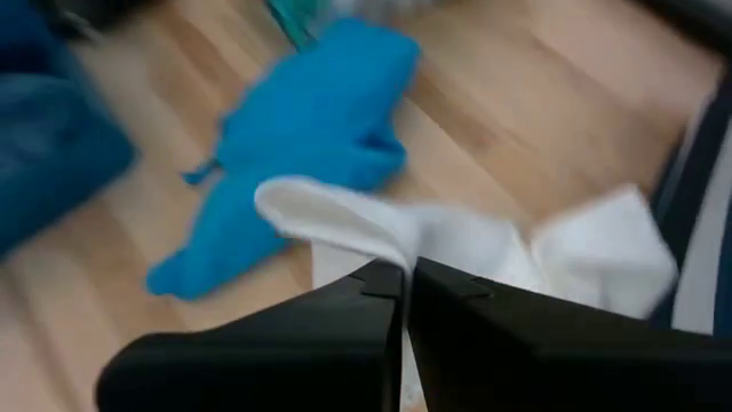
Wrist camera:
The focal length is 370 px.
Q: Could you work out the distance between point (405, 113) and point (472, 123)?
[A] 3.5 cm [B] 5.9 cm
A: B
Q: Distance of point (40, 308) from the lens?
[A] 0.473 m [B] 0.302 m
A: B
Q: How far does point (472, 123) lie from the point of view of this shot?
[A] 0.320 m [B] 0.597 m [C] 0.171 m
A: A
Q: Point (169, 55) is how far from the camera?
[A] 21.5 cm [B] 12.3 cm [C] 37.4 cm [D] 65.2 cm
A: C
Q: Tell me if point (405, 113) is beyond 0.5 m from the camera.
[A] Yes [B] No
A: B
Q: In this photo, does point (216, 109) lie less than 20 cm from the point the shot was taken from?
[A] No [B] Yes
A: A
